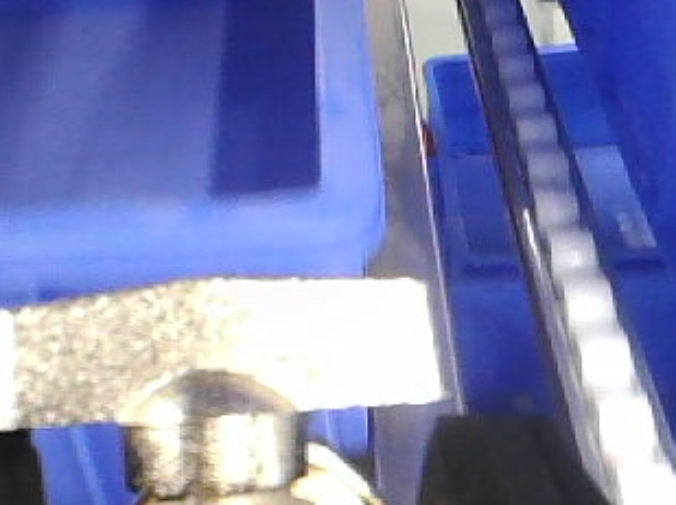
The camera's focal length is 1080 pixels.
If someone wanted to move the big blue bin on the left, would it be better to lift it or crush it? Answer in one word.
Lift
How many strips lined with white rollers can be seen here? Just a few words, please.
Just one
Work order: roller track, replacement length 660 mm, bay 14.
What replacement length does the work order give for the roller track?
The work order gives a replacement length of 660 mm.
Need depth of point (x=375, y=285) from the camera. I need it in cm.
The depth is 12.0 cm.
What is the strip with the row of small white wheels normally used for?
It lets bins or boxes roll along smoothly.
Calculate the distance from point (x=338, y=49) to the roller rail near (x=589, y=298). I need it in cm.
It's about 22.6 cm.
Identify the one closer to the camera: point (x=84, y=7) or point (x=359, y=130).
Point (x=359, y=130) is closest.
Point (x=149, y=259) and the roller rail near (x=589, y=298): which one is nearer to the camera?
Looks like point (x=149, y=259).
